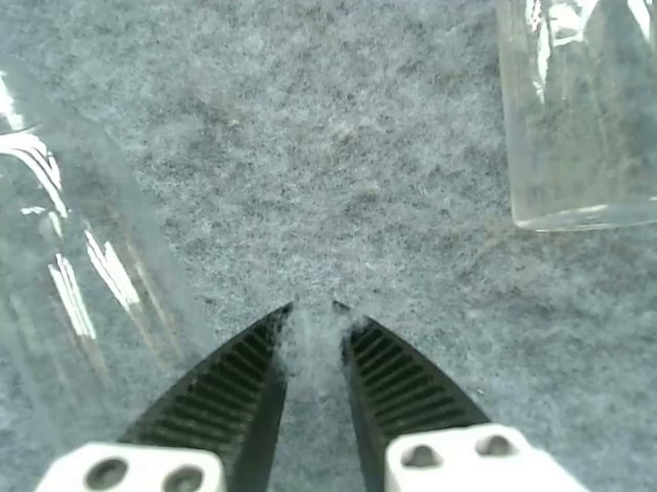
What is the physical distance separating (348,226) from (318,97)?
0.040 metres

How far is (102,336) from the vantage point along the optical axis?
0.137m

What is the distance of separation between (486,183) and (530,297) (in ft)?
0.116

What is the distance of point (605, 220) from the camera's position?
0.135 m

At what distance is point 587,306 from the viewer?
0.436 ft

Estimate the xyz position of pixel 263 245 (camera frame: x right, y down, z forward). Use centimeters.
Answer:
(-1.9, 0.0, 13.8)

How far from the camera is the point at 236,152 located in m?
0.140

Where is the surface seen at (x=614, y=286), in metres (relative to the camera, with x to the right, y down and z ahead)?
(0.082, 0.012, 0.133)

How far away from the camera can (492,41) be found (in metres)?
0.140

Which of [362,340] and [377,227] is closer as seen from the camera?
[362,340]

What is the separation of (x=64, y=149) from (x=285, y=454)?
113 millimetres

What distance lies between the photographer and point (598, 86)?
5.45 inches

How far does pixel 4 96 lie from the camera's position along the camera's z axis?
0.144 m

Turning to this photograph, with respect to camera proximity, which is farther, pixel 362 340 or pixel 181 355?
pixel 181 355

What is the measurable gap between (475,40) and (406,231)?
0.203ft

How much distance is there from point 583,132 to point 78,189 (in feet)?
0.499

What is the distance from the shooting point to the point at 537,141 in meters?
0.138

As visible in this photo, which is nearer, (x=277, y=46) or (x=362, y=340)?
(x=362, y=340)

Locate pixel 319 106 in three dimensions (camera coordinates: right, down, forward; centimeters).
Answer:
(-0.3, -4.2, 14.1)

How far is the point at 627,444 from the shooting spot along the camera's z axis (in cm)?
12.9

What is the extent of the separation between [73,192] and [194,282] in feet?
0.152
